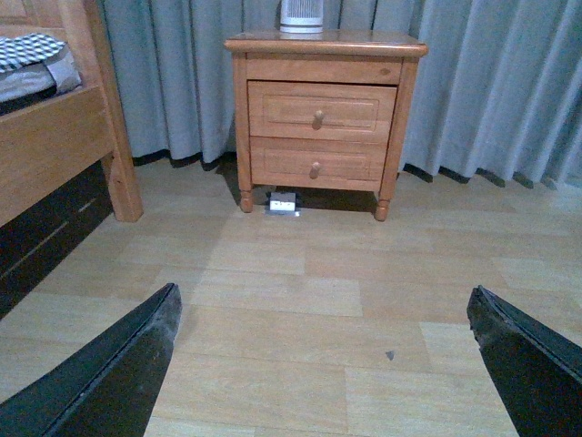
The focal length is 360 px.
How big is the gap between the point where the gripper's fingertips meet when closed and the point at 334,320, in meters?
0.705

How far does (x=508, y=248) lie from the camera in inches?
39.70

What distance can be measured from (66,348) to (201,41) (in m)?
0.897

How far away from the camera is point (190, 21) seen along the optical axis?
1.091 m

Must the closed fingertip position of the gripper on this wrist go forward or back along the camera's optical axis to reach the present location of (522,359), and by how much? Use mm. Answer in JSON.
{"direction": "back", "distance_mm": 21}

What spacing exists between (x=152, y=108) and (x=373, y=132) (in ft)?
2.642

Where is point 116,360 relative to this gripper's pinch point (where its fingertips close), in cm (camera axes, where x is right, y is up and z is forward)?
(-4.3, -0.5, -3.2)

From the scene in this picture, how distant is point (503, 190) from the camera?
4.239ft

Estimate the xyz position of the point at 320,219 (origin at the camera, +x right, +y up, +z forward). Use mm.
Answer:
(92, 12, 1130)

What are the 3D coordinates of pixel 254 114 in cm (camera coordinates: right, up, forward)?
(-9.6, 28.6, 94.9)

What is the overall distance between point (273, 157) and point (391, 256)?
16.54 inches

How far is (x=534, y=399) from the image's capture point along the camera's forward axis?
0.078m

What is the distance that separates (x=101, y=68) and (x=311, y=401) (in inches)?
33.26

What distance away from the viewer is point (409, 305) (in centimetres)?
81.8

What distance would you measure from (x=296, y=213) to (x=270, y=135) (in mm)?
283

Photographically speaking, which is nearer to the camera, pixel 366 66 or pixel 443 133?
pixel 366 66

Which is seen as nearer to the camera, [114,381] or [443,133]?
[114,381]

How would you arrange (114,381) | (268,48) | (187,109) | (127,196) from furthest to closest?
(187,109)
(127,196)
(268,48)
(114,381)

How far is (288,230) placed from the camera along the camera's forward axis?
1.082 meters

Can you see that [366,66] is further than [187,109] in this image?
No

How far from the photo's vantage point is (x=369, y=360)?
27.06 inches

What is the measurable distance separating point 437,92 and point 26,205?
3.789 ft

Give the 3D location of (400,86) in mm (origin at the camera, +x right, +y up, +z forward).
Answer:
(265, 332, 871)

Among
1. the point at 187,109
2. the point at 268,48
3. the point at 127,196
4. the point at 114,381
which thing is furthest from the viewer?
the point at 187,109

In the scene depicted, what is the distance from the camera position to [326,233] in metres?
1.068

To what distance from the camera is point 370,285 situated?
34.51 inches

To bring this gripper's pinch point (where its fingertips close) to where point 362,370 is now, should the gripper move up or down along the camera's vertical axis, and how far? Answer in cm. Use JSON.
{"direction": "down", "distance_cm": 25.1}
